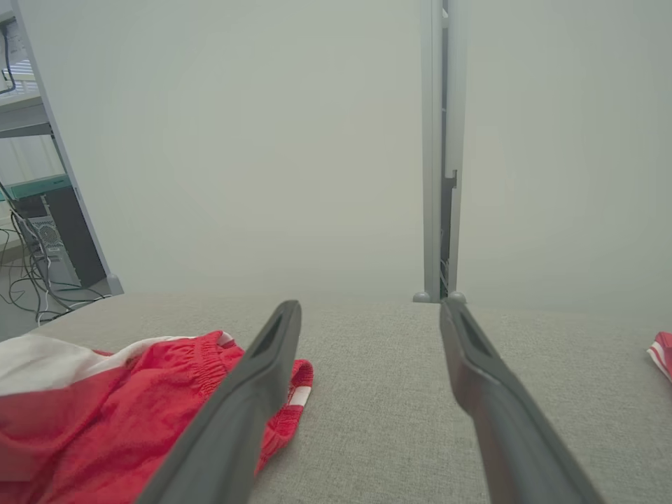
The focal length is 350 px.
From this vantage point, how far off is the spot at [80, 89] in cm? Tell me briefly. The camera is 90.9 cm from the spot at [80, 89].
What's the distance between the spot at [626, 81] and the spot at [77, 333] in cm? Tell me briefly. Around 88.2 cm, point to point.
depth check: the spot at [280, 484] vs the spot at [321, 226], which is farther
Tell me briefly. The spot at [321, 226], I'd say.
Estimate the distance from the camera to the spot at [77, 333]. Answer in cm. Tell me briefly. Depth: 46.6 cm.
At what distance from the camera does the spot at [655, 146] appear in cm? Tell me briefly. It's 52.5 cm away.
